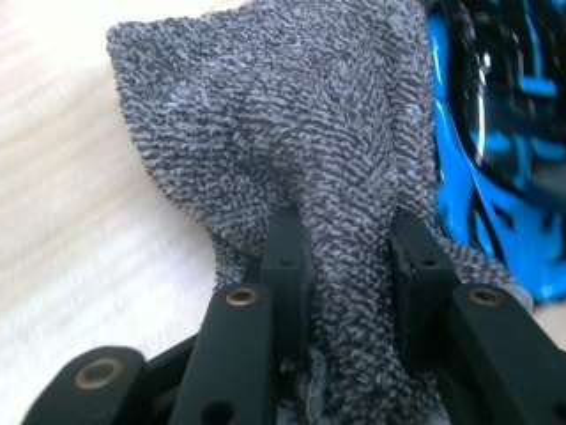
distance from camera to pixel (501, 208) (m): 0.11
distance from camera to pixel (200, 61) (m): 0.09
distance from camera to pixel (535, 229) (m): 0.11
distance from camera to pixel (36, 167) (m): 0.13
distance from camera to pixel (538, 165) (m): 0.11
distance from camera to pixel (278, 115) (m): 0.08
